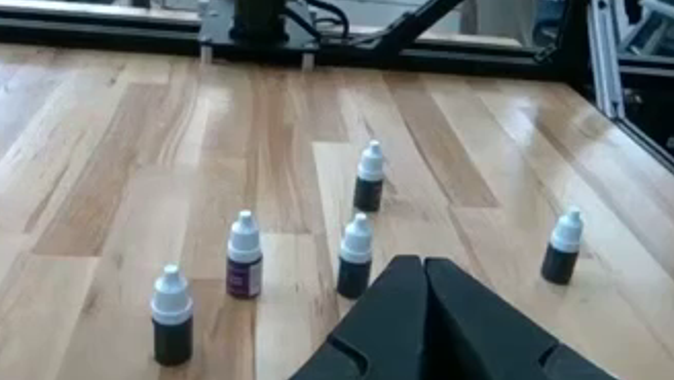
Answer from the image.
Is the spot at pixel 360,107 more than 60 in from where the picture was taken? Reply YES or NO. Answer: NO
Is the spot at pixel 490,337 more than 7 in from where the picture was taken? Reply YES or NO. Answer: NO
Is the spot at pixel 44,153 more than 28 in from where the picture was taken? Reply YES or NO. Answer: NO
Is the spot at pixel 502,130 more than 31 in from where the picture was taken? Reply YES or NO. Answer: NO
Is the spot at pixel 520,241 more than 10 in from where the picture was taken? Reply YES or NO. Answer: YES
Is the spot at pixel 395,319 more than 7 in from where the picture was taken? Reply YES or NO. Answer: NO
